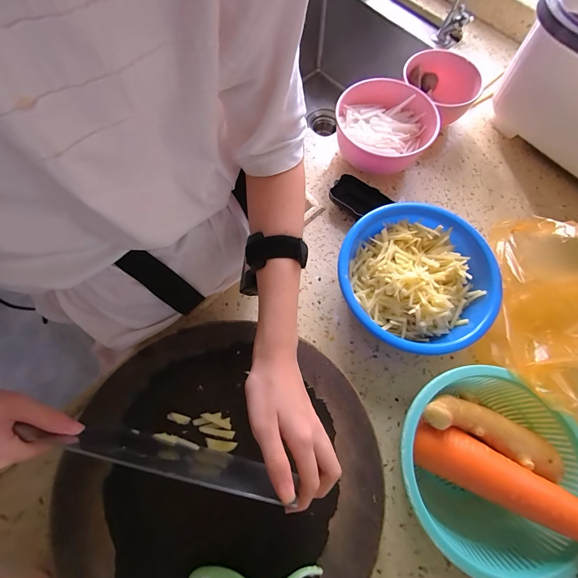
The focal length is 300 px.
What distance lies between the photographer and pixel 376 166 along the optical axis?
17.72 inches

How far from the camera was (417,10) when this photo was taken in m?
0.68

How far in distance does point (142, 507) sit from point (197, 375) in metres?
0.14

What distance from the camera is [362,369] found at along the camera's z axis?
0.40 metres

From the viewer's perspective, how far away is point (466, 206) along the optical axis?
0.49 meters

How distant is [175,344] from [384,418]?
27.5cm

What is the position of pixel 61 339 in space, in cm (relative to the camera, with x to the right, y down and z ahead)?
(-88.0, 19.7, 115.7)

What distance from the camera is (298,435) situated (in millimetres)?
239

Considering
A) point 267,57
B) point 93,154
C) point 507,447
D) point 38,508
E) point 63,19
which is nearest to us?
point 63,19

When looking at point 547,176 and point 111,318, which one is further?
point 547,176

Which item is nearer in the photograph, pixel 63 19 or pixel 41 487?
pixel 63 19

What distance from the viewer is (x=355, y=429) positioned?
33.3 centimetres

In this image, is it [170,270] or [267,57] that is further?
[170,270]

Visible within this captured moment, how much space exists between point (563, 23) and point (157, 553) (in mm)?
794

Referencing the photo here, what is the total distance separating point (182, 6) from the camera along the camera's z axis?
0.527 ft

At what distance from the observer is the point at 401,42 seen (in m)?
0.67

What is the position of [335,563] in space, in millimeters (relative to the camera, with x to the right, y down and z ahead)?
(45, 268, 292)

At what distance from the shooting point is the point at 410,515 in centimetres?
34.2

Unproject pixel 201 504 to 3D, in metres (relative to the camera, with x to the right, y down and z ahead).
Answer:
(-0.095, 0.234, 0.325)

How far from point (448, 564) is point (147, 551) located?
31.9 cm

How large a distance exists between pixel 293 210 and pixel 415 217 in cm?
21.2

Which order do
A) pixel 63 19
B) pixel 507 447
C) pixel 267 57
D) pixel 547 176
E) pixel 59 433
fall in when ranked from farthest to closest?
1. pixel 547 176
2. pixel 507 447
3. pixel 59 433
4. pixel 267 57
5. pixel 63 19

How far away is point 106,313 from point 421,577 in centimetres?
45.5
